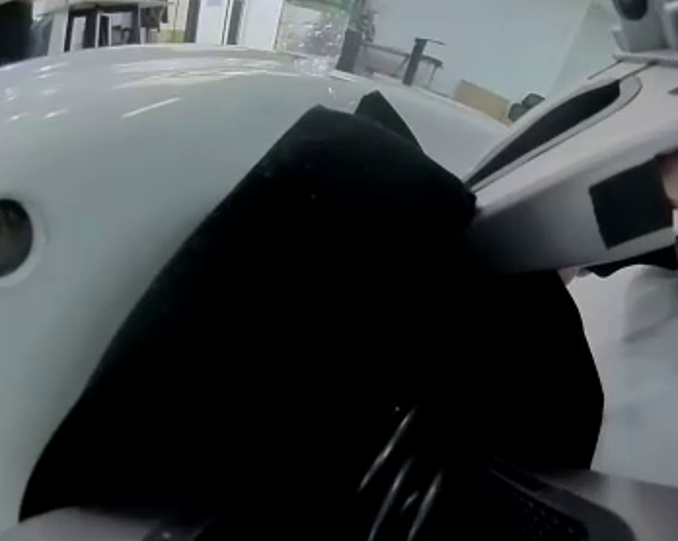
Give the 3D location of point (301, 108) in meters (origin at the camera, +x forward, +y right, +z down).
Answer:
(0.186, -0.027, -0.107)

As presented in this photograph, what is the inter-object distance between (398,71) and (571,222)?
130.61 inches

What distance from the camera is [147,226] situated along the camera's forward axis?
0.099m

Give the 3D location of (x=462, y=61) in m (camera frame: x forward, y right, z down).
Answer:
(2.572, 1.176, -2.201)

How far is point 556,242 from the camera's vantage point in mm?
64

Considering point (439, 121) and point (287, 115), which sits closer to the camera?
point (287, 115)

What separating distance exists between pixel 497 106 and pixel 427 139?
330.6cm

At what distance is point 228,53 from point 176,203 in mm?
201

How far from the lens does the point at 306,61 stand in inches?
10.20

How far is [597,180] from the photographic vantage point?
0.049 metres

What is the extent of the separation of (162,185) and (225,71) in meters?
0.097

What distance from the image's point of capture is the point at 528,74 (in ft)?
8.002

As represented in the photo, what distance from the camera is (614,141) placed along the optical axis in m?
0.045

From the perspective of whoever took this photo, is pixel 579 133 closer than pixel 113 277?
Yes

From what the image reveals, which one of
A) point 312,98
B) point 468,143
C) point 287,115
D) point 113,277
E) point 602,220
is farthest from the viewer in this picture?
point 468,143

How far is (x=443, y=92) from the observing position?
2.805 meters

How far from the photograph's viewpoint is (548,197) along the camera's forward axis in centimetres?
5.8

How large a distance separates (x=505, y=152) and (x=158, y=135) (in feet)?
0.421

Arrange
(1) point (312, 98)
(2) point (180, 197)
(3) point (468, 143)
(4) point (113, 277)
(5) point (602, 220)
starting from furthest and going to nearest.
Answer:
1. (3) point (468, 143)
2. (1) point (312, 98)
3. (2) point (180, 197)
4. (4) point (113, 277)
5. (5) point (602, 220)

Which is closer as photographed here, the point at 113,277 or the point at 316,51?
the point at 113,277

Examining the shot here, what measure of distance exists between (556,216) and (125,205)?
0.129 m

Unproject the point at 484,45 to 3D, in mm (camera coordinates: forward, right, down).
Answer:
(2423, 1359, -2343)

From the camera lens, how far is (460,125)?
24.0 cm
